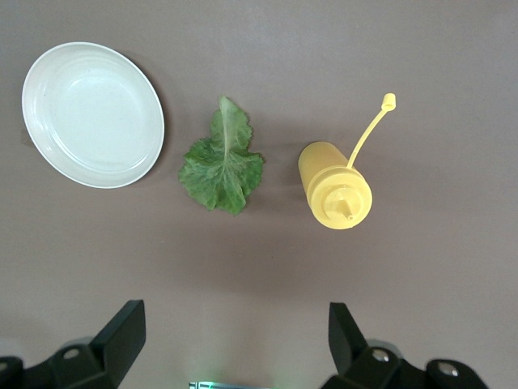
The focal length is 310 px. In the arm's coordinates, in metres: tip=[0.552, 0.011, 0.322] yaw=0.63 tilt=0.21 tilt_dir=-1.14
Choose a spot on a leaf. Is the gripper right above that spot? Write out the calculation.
Leaf: at (220, 173)
Where the gripper would land: (260, 166)
Gap right in the image ≈ -0.059 m
Gap up in the image ≈ -0.008 m
Image right, in the arm's axes = (cos(yaw), sin(yaw)) = (cos(0.63), sin(0.63)) = (0.808, 0.589)
Image up, in the arm's axes = (-sin(yaw), cos(yaw)) = (-0.589, 0.808)
Move = gap right × image right + gap up × image up = -0.059 × (0.808, 0.589) + (-0.008) × (-0.589, 0.808) = (-0.043, -0.041) m
Target = tip + move = (0.552, 0.011) + (-0.043, -0.041) = (0.509, -0.030) m
Distance to move = √((-0.043)² + (-0.041)²) = 0.059 m
Lined up (within 0.02 m)? 0.059 ≥ 0.02, so no
